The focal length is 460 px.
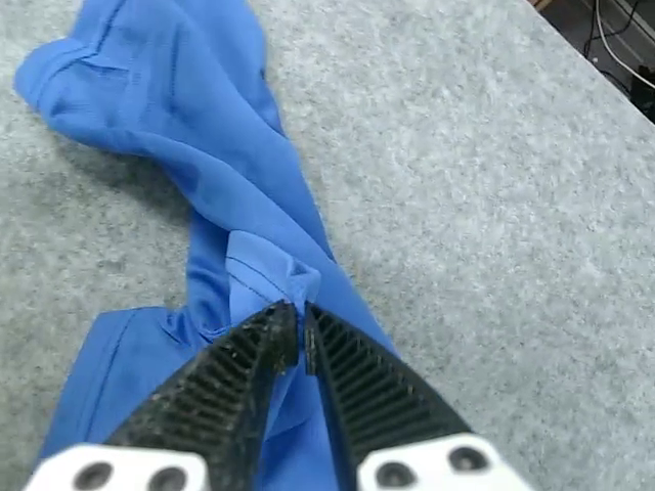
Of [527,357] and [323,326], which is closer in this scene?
[323,326]

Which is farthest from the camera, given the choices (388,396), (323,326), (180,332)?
(180,332)

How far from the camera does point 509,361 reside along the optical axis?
260 millimetres

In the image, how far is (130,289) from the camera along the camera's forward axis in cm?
23.8

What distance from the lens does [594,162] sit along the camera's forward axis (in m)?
0.277

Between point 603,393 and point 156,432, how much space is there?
26.7 cm

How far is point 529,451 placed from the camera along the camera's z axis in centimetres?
25.6

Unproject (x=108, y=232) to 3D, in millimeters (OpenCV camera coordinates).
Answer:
(-109, -3, 240)

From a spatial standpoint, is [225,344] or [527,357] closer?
[225,344]

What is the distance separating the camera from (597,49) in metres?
0.928

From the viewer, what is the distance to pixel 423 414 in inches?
3.52

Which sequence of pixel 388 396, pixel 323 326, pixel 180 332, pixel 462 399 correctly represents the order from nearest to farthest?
pixel 388 396 < pixel 323 326 < pixel 180 332 < pixel 462 399

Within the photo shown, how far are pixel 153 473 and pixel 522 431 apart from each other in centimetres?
24.0

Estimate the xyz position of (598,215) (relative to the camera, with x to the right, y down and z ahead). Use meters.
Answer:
(0.162, -0.014, 0.274)

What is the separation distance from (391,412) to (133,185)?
19.9cm

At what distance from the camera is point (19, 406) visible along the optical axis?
22.6 cm

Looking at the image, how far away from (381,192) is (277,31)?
10.8cm

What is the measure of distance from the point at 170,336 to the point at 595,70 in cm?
28.4

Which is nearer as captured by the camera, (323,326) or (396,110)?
(323,326)

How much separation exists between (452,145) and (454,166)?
1.2cm

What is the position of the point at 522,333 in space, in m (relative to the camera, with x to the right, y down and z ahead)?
(0.113, 0.054, 0.263)

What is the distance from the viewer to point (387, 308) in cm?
25.5

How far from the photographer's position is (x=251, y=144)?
0.672 ft
